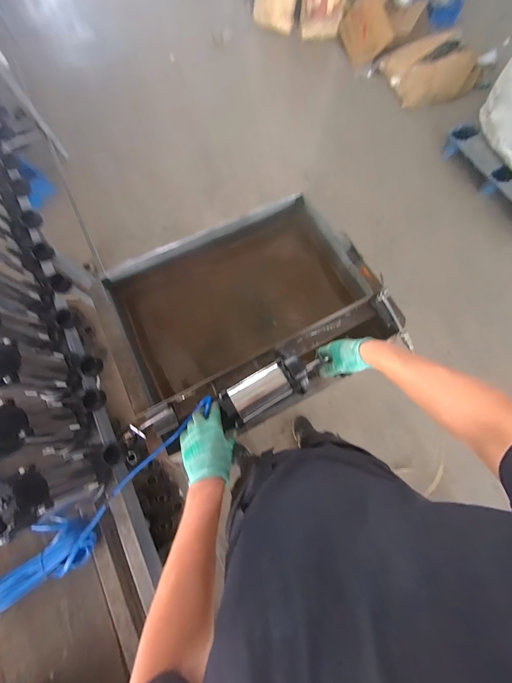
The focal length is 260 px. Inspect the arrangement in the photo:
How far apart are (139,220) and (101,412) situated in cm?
144.1

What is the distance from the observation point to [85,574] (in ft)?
1.90

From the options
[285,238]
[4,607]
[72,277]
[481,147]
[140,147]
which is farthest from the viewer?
[140,147]

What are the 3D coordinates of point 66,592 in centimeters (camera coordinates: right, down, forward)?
(-41.2, 54.5, 56.3)

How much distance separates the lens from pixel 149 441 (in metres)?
0.64

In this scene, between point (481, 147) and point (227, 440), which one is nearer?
point (227, 440)

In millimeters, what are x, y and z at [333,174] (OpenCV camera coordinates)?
(539, -1162, 1813)

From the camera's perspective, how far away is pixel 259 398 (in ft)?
1.92

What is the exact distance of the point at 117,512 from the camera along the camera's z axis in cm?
57.8

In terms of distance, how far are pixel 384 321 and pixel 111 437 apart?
30.85 inches

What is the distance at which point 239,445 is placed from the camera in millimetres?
1300

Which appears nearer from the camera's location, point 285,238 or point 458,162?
point 285,238

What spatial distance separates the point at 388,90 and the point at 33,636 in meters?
3.29

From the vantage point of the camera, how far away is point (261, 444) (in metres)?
1.41

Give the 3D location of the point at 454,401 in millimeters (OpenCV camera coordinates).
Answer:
(296, 89, 388)

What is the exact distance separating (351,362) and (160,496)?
1.16 metres

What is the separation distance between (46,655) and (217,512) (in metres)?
0.50

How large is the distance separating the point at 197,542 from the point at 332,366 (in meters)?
0.41

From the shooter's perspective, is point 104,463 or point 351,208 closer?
point 104,463

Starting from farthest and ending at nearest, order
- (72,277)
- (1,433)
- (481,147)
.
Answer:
1. (481,147)
2. (72,277)
3. (1,433)

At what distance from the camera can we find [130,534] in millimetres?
572

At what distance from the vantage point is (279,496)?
35.0 centimetres

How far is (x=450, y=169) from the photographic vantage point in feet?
5.80
